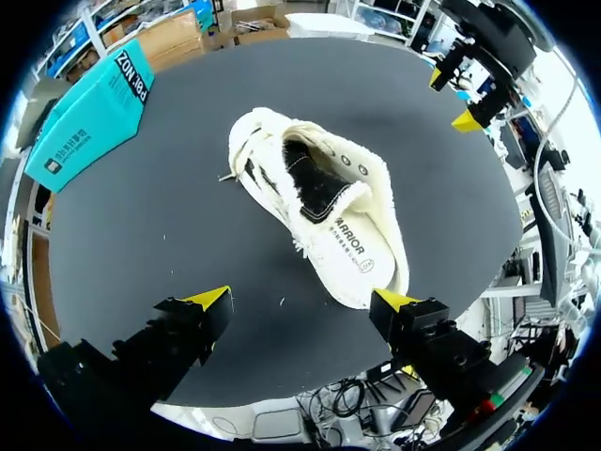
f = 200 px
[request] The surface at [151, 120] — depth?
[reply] 260 mm
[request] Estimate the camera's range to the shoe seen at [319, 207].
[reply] 139 mm
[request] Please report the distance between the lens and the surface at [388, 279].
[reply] 172 mm
